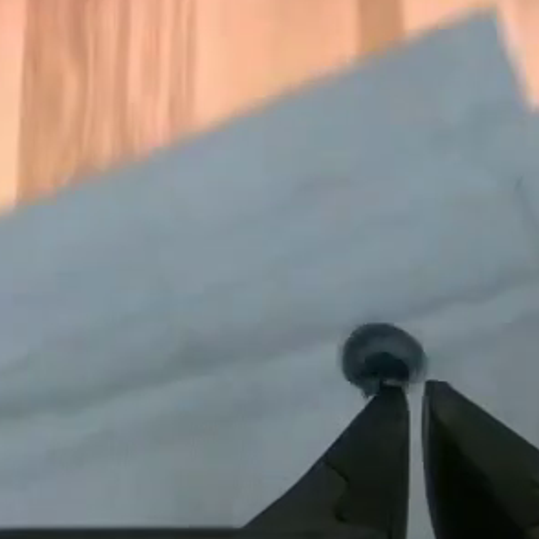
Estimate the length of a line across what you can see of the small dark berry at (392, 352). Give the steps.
Physical size ≈ 2.0 cm
Opposite edges: (341, 367), (421, 345)
Size in the image = √((421 − 341)² + (367 − 345)²) = 83 px
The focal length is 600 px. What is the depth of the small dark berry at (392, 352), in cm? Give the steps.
Distance from the camera = focal length × physical size ÷ size in the image = 600 × 2.0 ÷ 83 = 14.5 cm
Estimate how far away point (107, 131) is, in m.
0.156
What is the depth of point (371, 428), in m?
0.085
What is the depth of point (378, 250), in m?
0.148
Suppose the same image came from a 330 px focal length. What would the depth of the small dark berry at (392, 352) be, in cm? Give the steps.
Distance from the camera = focal length × physical size ÷ size in the image = 330 × 2.0 ÷ 83 = 8.0 cm
